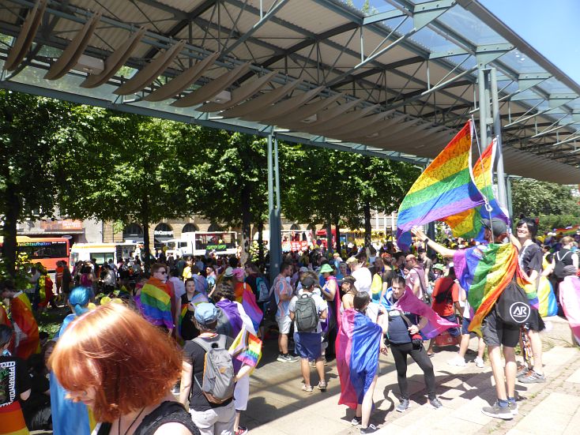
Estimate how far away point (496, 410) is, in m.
3.717
